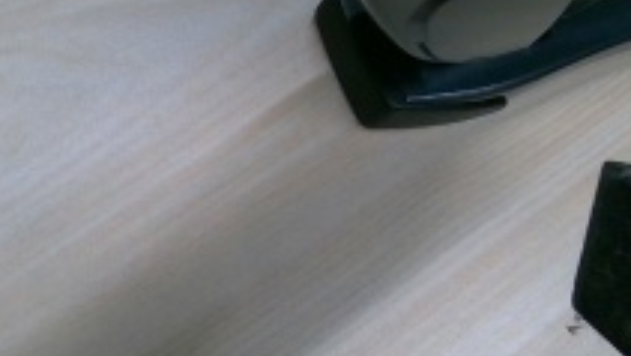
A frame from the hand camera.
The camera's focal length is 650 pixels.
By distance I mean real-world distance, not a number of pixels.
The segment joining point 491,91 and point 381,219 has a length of 5 centimetres.
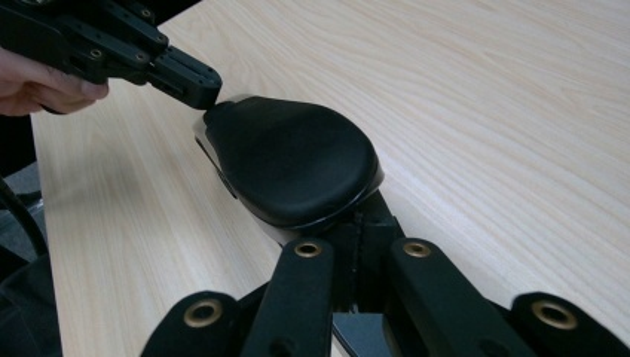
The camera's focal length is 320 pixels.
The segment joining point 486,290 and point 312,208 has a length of 16 centimetres.
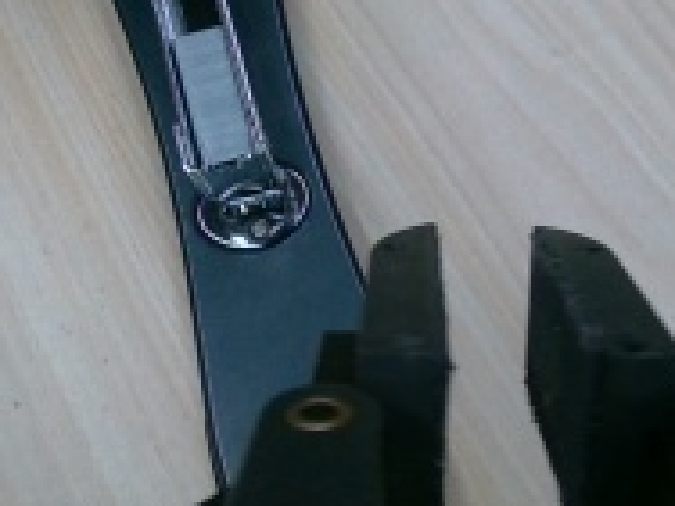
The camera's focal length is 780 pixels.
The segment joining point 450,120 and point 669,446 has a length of 16 centimetres.
